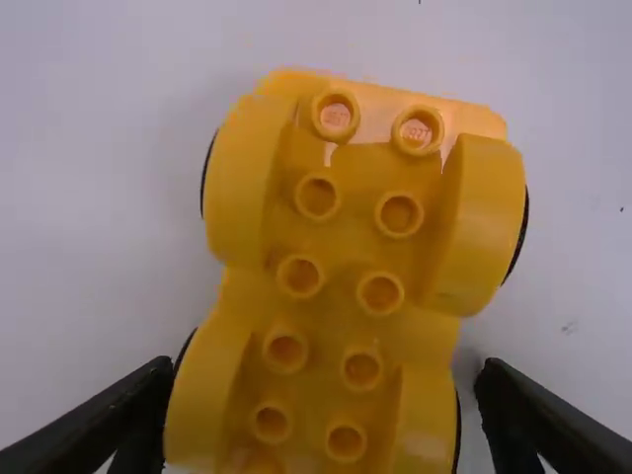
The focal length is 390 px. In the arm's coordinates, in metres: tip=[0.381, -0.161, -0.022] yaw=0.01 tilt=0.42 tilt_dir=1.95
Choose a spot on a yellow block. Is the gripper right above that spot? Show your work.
Yellow block: at (365, 202)
Spot straight below the gripper: (326, 380)
Gap right in the picture: about 0.010 m
Gap up in the picture: about 0.043 m
Picture right, in the arm's axes = (cos(yaw), sin(yaw)) = (cos(0.01), sin(0.01)) = (1.000, 0.010)
Picture up, in the arm's axes = (-sin(yaw), cos(yaw)) = (-0.010, 1.000)
Move = gap right * picture right + gap up * picture up = 0.010 * (1.000, 0.010) + 0.043 * (-0.010, 1.000) = (0.010, 0.043) m
Goal = tip + move = (0.381, -0.161) + (0.010, 0.043) = (0.391, -0.118) m
Length of the move = sqrt(0.010^2 + 0.043^2) = 0.044 m
Lined up (within 0.02 m)? 0.044 >= 0.02, so no
